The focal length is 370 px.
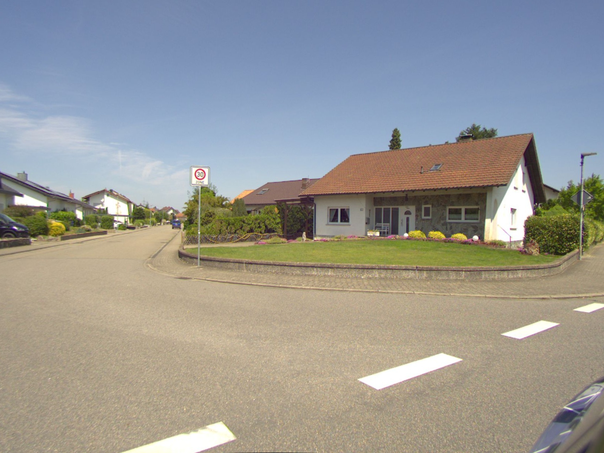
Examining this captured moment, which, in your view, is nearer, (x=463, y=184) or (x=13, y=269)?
(x=13, y=269)

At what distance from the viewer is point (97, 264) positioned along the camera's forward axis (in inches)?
510

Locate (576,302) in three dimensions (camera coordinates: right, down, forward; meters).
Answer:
(5.47, 1.47, 7.95)

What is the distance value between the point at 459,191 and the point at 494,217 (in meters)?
3.18

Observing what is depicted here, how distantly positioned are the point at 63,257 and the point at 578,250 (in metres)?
22.2

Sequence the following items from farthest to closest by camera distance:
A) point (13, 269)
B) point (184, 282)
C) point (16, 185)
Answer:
point (16, 185) → point (13, 269) → point (184, 282)

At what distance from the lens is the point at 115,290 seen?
318 inches

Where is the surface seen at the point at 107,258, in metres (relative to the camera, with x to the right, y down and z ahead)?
(-8.20, 1.30, 15.24)

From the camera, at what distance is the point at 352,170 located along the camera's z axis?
3130 cm

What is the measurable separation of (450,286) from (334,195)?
65.7ft

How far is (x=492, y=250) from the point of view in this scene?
63.8 ft

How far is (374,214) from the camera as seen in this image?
28334 mm

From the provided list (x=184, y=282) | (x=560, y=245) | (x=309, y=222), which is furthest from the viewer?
(x=309, y=222)

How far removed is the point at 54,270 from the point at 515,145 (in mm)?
26883

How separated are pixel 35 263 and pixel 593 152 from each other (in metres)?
23.5

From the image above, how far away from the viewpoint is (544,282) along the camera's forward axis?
10.6 m

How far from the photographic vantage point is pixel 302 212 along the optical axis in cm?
3485

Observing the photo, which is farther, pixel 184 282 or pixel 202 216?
pixel 202 216

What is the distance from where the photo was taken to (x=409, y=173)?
26963mm

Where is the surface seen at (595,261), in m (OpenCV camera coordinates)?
(12.28, 1.42, 16.72)

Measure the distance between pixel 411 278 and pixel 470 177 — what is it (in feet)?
50.6

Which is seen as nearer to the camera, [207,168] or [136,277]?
[136,277]

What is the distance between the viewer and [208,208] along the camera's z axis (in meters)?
46.2
